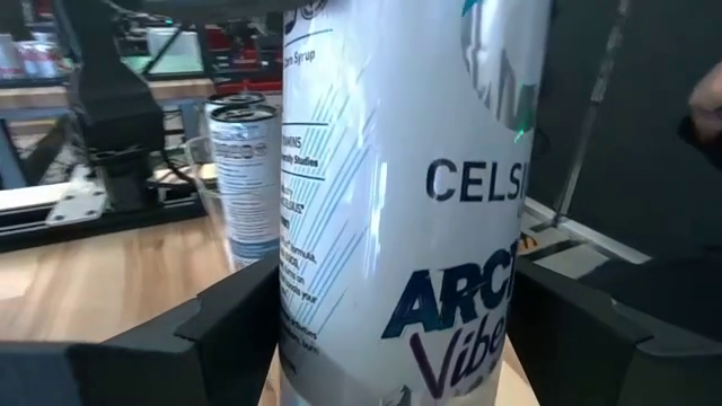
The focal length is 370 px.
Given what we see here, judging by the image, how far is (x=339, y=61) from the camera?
64mm

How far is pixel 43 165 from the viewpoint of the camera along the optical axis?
139.9cm

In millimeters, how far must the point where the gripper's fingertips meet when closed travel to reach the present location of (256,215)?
222

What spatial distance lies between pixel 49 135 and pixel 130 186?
1.58 meters

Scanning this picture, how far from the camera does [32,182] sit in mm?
1255

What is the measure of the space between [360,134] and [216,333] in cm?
4.3

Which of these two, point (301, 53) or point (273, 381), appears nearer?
point (301, 53)

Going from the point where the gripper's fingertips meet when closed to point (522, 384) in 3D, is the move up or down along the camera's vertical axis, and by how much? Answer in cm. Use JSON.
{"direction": "down", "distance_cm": 10.8}

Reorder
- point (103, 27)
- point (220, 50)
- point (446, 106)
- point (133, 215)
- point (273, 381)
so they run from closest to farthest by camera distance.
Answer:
1. point (446, 106)
2. point (273, 381)
3. point (103, 27)
4. point (133, 215)
5. point (220, 50)

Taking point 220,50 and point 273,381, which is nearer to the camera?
point 273,381

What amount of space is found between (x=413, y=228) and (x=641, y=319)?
0.04m

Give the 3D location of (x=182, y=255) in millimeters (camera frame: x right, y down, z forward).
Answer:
(-193, 53, 388)

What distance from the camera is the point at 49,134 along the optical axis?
154.5 centimetres

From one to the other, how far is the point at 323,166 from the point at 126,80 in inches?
16.20

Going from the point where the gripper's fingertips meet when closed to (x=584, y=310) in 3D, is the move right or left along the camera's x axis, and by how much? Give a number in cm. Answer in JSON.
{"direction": "right", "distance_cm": 3.2}

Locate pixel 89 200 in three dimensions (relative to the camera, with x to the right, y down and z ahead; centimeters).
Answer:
(-33.4, -0.7, 44.0)

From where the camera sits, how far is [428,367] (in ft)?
0.23

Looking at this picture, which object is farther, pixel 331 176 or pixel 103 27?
pixel 103 27

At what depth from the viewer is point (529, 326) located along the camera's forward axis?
87mm

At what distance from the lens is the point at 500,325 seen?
0.256 ft

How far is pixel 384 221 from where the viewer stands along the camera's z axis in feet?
0.22

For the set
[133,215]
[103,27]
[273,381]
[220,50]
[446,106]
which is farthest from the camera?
[220,50]

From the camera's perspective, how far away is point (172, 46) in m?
1.38

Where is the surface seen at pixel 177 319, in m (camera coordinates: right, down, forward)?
(-0.033, 0.020, 0.065)

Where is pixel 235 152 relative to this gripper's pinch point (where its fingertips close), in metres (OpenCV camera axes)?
(-0.108, -0.060, 0.169)
